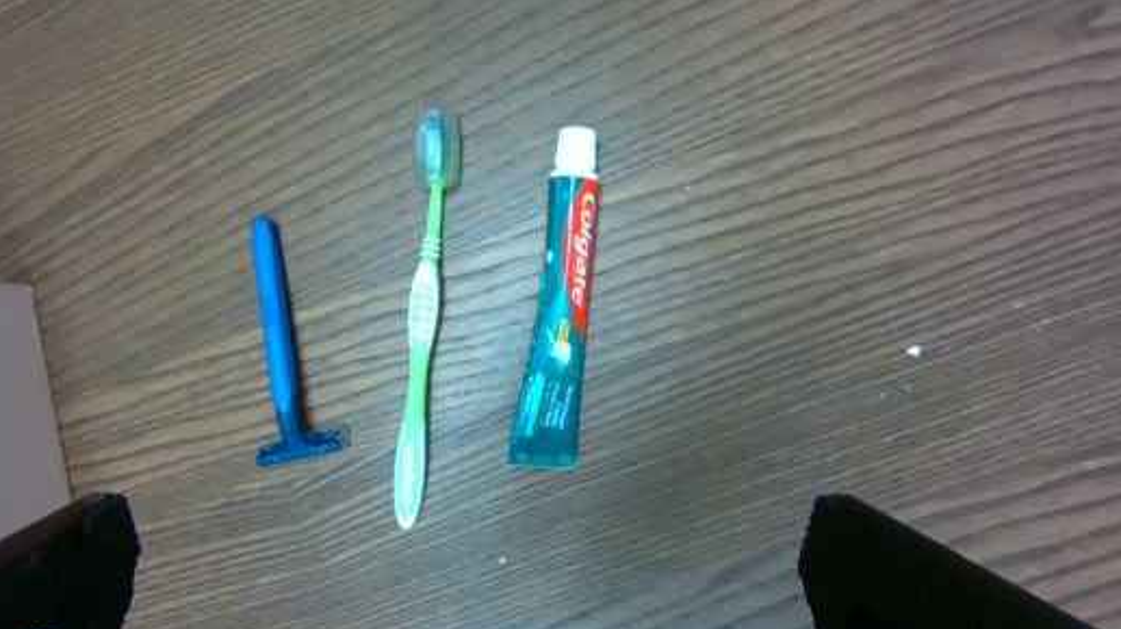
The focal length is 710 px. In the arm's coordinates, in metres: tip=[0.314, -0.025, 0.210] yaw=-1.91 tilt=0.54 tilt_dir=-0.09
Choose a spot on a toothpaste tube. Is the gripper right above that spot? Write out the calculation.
Toothpaste tube: pixel (543, 447)
Where the gripper would land: (532, 409)
Error right in the image ≈ 0.004 m
Error up in the image ≈ -0.017 m
Image right, in the arm's axes = (cos(yaw), sin(yaw)) = (cos(-1.91), sin(-1.91)) = (-0.333, -0.943)
Image up, in the arm's axes = (-sin(yaw), cos(yaw)) = (0.943, -0.333)
Move = error right × image right + error up × image up = 0.004 × (-0.333, -0.943) + (-0.017) × (0.943, -0.333) = (-0.017, 0.002) m
Target = tip + move = (0.314, -0.025) + (-0.017, 0.002) = (0.297, -0.023) m
Distance to move = √((-0.017)² + 0.002²) = 0.017 m
Lined up (within 0.02 m)? 0.017 < 0.02, so yes
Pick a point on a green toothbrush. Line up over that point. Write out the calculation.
Green toothbrush: pixel (436, 137)
Where the gripper would land: (532, 409)
Error right in the image ≈ -0.042 m
Error up in the image ≈ 0.119 m
Image right, in the arm's axes = (cos(yaw), sin(yaw)) = (cos(-1.91), sin(-1.91)) = (-0.333, -0.943)
Image up, in the arm's axes = (-sin(yaw), cos(yaw)) = (0.943, -0.333)
Move = error right × image right + error up × image up = -0.042 × (-0.333, -0.943) + 0.119 × (0.943, -0.333) = (0.126, 0.000) m
Target = tip + move = (0.314, -0.025) + (0.126, 0.000) = (0.440, -0.025) m
Distance to move = √(0.126² + 0.000²) = 0.126 m
Lined up before the move (within 0.02 m)? 0.126 ≥ 0.02, so no
